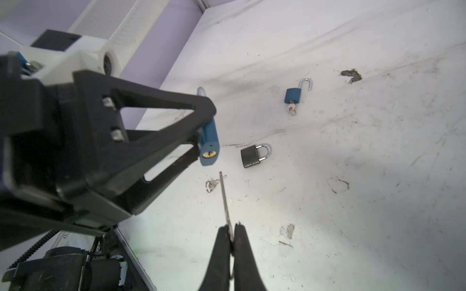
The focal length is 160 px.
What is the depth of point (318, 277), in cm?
18.9
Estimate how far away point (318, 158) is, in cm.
23.8
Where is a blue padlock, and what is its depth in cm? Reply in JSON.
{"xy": [293, 92], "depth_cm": 29.1}
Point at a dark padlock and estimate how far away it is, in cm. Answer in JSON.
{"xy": [251, 159], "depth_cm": 27.6}
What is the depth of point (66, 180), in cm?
6.5
